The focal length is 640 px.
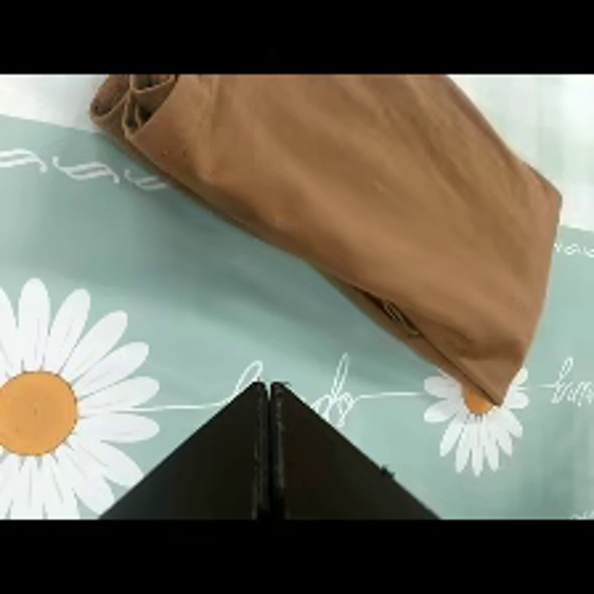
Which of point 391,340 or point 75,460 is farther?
point 391,340

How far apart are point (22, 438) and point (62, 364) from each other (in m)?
0.036

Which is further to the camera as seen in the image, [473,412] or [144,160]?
[473,412]

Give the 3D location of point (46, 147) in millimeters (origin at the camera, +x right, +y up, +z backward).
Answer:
(-106, 74, -292)

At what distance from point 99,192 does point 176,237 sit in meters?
0.045

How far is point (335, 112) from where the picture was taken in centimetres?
37.6

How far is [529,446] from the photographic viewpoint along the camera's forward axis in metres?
0.497

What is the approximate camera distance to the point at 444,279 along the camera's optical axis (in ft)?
1.318

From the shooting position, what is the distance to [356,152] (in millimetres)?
381

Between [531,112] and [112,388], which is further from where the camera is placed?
[531,112]

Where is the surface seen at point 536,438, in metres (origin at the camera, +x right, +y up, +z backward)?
(0.205, -0.104, -0.503)

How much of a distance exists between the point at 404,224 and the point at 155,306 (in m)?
0.169

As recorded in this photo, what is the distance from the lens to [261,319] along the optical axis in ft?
1.168

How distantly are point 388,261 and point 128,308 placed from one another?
0.505 feet

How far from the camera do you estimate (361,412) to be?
0.396 meters

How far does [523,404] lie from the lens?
1.620 feet

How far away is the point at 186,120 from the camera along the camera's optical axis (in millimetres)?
302

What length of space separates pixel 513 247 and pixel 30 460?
353 millimetres

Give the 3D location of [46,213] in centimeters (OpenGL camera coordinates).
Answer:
(-10.5, 4.3, -29.1)

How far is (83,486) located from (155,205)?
140 millimetres

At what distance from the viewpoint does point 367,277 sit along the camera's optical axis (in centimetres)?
36.8
